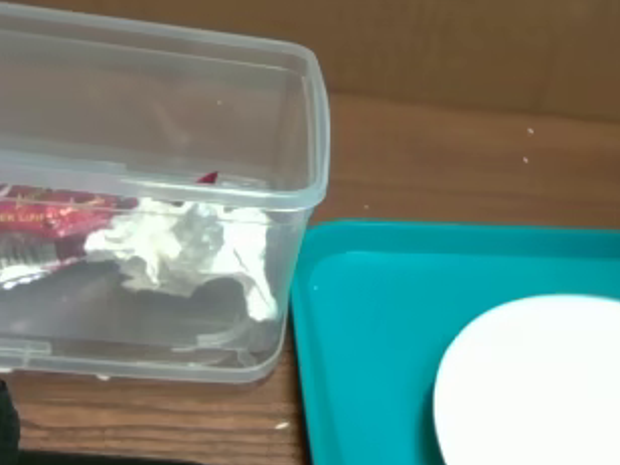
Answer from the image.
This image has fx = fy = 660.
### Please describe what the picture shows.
The picture shows a clear plastic container with crumpled white material and a red and silver wrapper inside, beside a teal tray holding a round white dish, on a brown wood-grain surface.

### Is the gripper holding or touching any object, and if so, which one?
The gripper does not appear to be holding anything.

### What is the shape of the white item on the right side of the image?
Its visible outline is rounded, which suggests a circular shape.

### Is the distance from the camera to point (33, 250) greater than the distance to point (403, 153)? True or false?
false

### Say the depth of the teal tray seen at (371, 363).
33.5 centimeters

